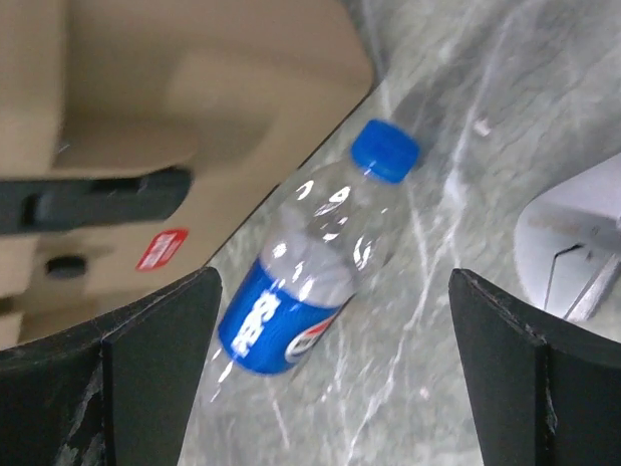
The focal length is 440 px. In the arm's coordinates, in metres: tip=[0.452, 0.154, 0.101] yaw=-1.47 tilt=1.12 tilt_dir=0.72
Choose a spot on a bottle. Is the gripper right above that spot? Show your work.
Bottle: at (333, 232)
Going straight down, the gripper lands at: (480, 258)
Offset right in the picture ≈ -0.059 m
Offset up in the picture ≈ 0.011 m
Picture right, in the arm's axes = (cos(yaw), sin(yaw)) = (cos(-1.47), sin(-1.47)) = (0.101, -0.995)
Picture up, in the arm's axes = (-sin(yaw), cos(yaw)) = (0.995, 0.101)
Move = offset right × picture right + offset up × picture up = -0.059 × (0.101, -0.995) + 0.011 × (0.995, 0.101) = (0.005, 0.060) m
Target = tip + move = (0.452, 0.154) + (0.005, 0.060) = (0.457, 0.214) m
Distance to move = √(0.005² + 0.060²) = 0.060 m
Lined up (within 0.02 m)? 0.060 ≥ 0.02, so no
